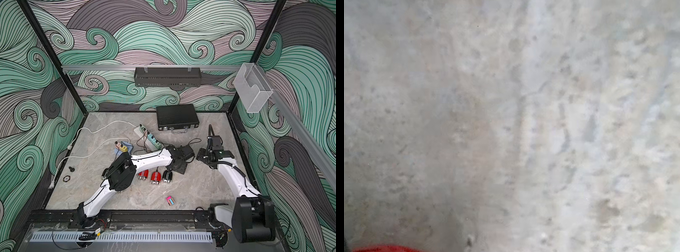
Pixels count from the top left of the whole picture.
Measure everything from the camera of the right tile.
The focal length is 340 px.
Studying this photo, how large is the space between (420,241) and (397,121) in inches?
1.21

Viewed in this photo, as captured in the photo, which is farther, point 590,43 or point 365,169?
point 590,43

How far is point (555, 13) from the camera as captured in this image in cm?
9.9

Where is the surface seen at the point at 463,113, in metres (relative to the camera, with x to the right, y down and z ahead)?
(-0.013, -0.003, 0.090)

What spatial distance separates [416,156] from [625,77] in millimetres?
56

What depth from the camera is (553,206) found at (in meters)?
0.10

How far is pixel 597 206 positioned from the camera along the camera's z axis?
103 mm

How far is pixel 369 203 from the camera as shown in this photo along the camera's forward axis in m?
0.08

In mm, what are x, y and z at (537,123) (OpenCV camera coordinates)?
(5, 0, 97)

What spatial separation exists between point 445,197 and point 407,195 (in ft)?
0.03

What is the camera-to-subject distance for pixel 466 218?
0.297 ft

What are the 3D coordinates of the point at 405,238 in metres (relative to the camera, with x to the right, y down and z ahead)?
(-0.027, 0.028, 0.084)

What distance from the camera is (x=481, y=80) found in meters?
0.09

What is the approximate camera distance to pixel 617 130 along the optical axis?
0.10 meters

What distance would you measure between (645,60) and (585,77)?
0.051ft

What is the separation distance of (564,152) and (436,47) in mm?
42

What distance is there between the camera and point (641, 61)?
0.351 ft

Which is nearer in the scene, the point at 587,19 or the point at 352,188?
the point at 352,188

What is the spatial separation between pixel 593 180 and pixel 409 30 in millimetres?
61

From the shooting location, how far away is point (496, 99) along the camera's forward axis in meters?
0.09

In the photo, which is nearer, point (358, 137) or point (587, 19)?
point (358, 137)
